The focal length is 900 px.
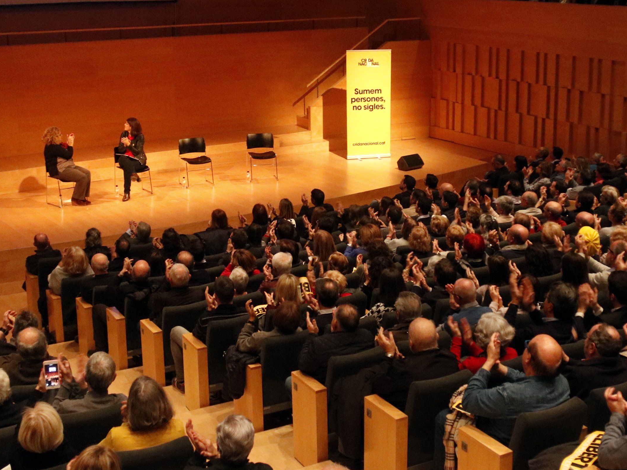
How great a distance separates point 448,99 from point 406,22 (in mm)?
1588

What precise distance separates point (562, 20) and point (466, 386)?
399 inches

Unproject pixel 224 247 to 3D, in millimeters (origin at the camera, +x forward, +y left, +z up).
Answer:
(8169, 792, -106)

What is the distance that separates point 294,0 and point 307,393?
11.7 m

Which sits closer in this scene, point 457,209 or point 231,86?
point 457,209

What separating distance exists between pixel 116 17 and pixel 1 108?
8.38 ft

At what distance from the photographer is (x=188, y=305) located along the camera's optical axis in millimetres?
6393

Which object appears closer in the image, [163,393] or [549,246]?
[163,393]

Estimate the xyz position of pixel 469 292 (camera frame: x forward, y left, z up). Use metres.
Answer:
(5.24, -0.91, -0.33)

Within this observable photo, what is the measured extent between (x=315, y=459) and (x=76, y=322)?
3.41 metres

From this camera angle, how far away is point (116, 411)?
14.8 ft

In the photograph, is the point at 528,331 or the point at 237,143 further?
the point at 237,143

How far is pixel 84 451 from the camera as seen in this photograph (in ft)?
11.2

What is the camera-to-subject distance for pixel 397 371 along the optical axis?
4.62 m

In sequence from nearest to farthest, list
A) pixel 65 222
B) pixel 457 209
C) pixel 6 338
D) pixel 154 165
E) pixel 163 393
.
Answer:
1. pixel 163 393
2. pixel 6 338
3. pixel 457 209
4. pixel 65 222
5. pixel 154 165

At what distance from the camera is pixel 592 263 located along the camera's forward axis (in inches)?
245

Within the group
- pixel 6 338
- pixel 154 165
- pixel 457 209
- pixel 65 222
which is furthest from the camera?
pixel 154 165

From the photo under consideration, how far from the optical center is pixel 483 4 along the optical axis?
14296mm

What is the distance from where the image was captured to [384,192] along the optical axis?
12216 millimetres

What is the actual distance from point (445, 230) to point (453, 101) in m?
8.82

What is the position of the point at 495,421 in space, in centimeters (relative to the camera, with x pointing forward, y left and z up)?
(413, -83, -85)

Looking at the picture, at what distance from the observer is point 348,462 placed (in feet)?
16.5

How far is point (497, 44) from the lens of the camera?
1431 cm
